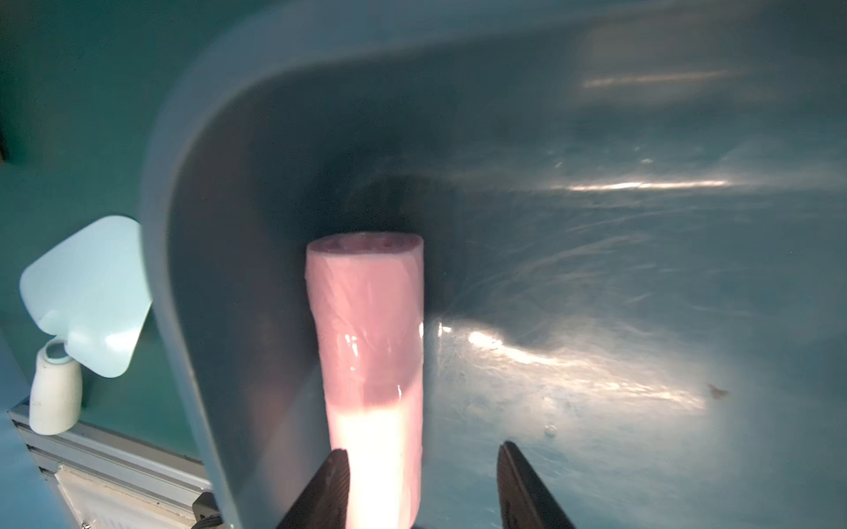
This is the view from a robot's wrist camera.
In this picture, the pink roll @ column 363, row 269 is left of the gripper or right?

Left.

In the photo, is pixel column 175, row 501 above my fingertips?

No.

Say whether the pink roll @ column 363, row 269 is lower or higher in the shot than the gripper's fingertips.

Higher.

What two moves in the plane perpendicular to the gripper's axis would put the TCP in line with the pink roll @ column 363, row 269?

Left 1.7cm and up 5.0cm.

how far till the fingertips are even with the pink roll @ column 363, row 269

~1.9cm.

